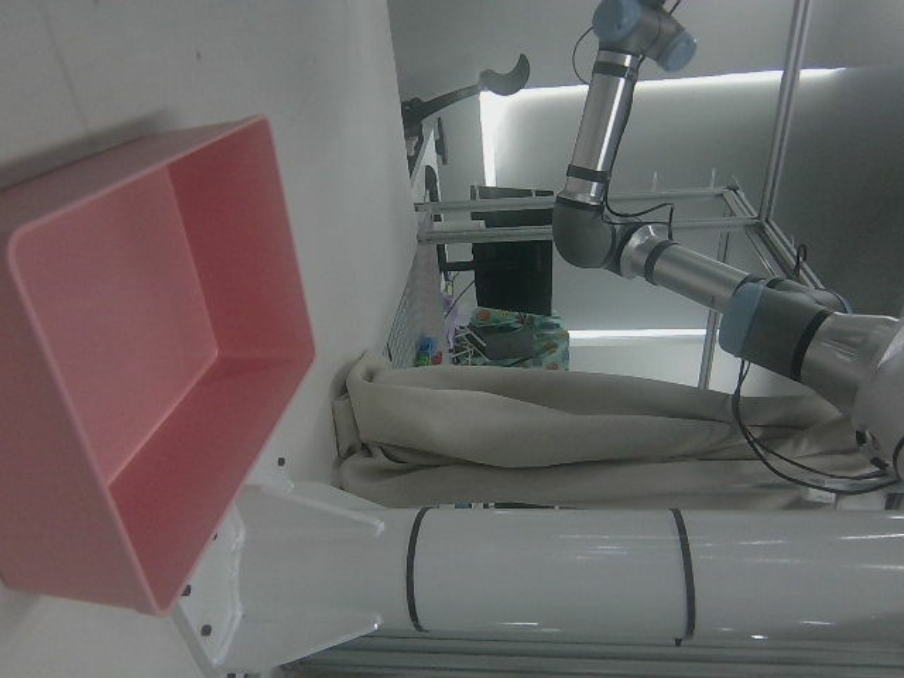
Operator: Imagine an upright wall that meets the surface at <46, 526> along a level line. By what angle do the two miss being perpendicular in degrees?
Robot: 87°
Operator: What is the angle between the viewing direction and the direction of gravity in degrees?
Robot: 83°
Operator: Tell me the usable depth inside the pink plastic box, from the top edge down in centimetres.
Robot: 9.7 cm
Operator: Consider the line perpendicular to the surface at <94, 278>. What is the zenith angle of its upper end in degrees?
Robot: 0°
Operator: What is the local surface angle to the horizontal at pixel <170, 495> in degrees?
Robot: 90°
